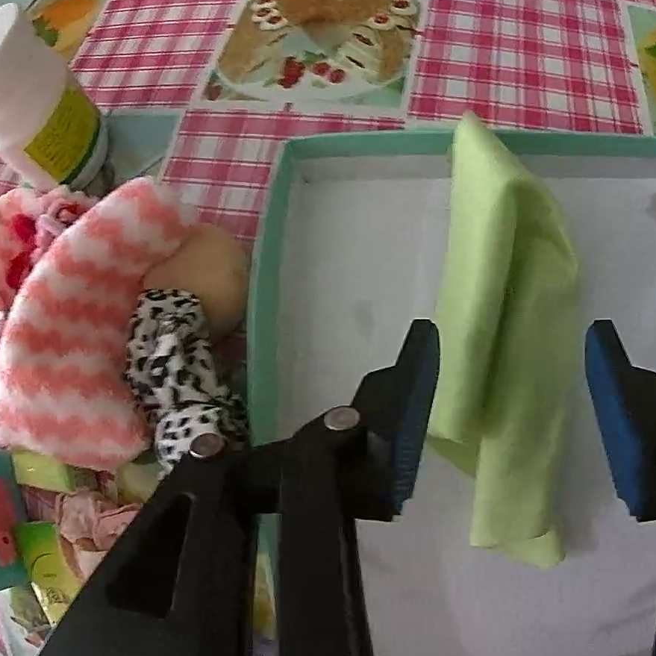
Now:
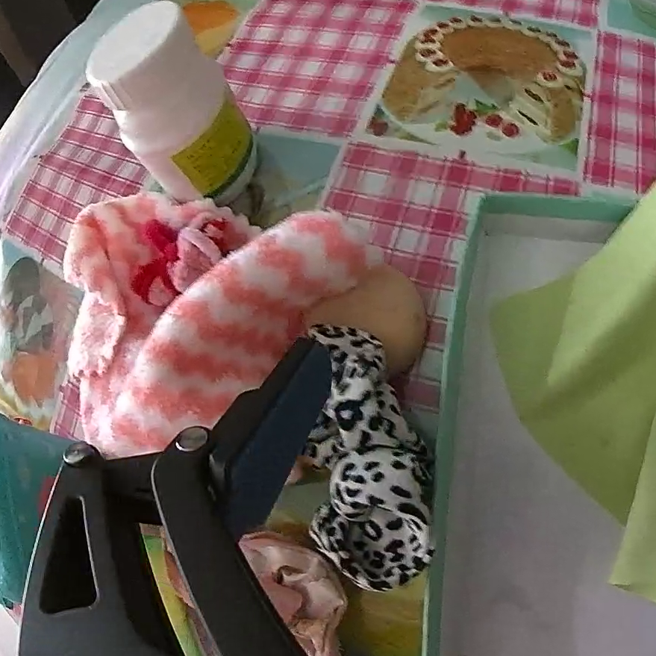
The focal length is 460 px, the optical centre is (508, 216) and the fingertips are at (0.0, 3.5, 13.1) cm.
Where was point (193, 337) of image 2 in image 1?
[39, 315]
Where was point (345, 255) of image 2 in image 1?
[160, 217]
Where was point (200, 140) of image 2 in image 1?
[46, 130]
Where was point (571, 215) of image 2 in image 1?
[384, 151]
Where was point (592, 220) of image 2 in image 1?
[414, 155]
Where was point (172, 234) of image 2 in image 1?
[33, 225]
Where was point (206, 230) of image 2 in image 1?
[60, 216]
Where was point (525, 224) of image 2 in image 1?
[342, 167]
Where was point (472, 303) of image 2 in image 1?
[289, 252]
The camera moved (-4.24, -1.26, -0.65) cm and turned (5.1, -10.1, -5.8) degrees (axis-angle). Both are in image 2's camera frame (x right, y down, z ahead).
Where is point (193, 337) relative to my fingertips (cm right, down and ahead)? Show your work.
Match in image 1: (39, 315)
Lens distortion: too large to triangulate
Depth ≈ 12.2 cm
Right of the camera ≈ -10.4 cm
Down from the camera ≈ 4.0 cm
Offset = (right, down, depth) − fingertips = (-10.4, 4.0, 12.2) − (0.0, 3.5, 13.1) = (-10.4, 0.5, -0.9) cm
Would closing now pinch that exact spot? no
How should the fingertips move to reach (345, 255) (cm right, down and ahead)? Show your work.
Match in image 1: (160, 217)
Lens distortion: too large to triangulate
Depth ≈ 15.6 cm
Right of the camera ≈ -5.8 cm
Down from the camera ≈ 1.4 cm
Offset = (right, down, depth) − fingertips = (-5.8, 1.4, 15.6) − (0.0, 3.5, 13.1) = (-5.8, -2.1, 2.5) cm
Would closing now pinch that exact spot? no
